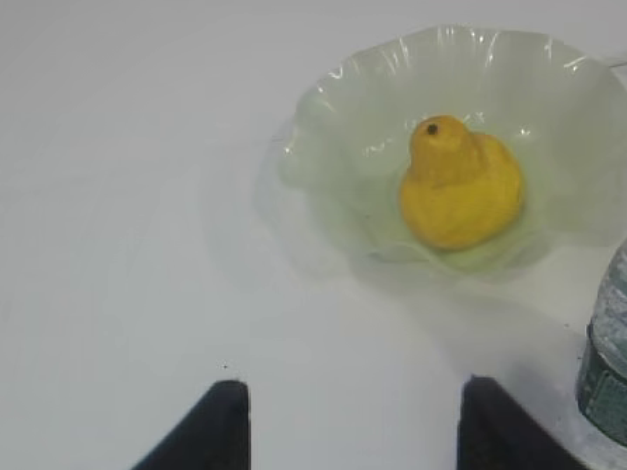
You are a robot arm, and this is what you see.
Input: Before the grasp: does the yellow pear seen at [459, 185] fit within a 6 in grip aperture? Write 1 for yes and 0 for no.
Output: 1
